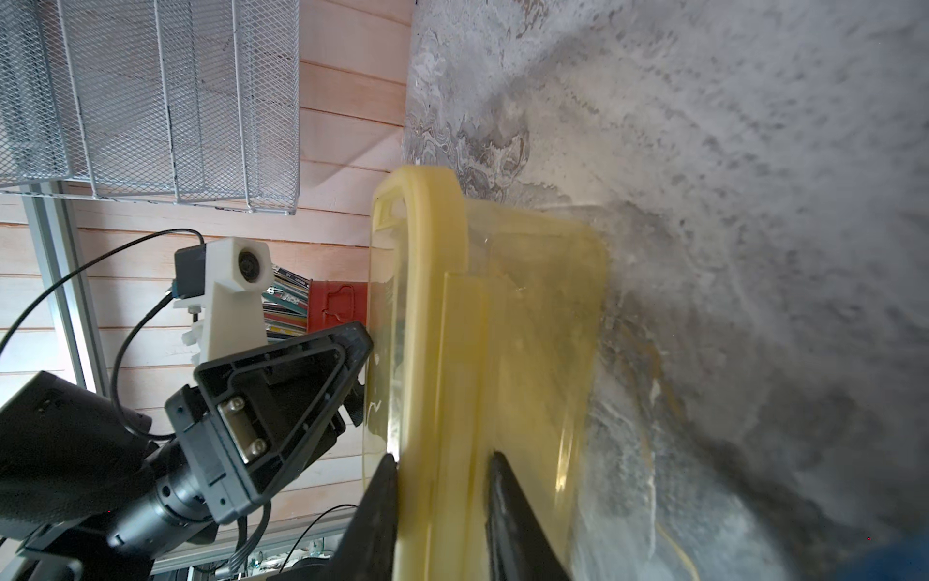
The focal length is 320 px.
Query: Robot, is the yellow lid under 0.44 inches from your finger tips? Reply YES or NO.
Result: NO
